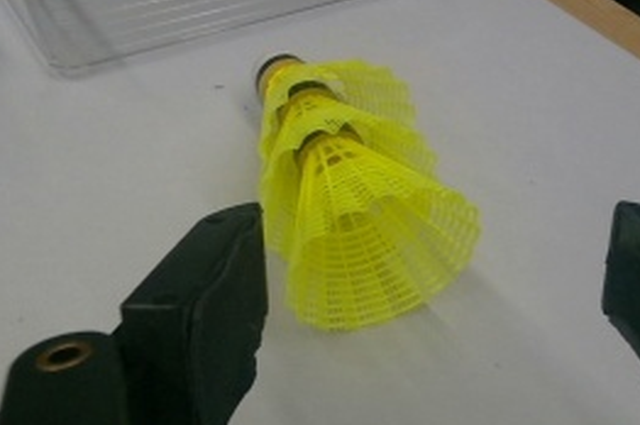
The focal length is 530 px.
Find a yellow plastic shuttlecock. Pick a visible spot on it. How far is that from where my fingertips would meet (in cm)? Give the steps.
Where the fingertips would meet: at (431, 233), depth ≈ 11.2 cm
Yellow plastic shuttlecock: at (370, 228), depth ≈ 20.2 cm
Ahead = object depth - fingertip depth = 20.2 - 11.2 = 9.0 cm
Right of the fingertips ≈ -1.6 cm
Down from the fingertips ≈ 0.3 cm
Straight-line distance = sqrt(ahead^2 + right^2 + down^2) = sqrt(9.0^2 + (-1.6)^2 + 0.3^2) = 9.1 cm
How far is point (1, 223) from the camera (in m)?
0.190
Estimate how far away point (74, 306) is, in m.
0.175
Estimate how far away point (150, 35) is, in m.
0.270
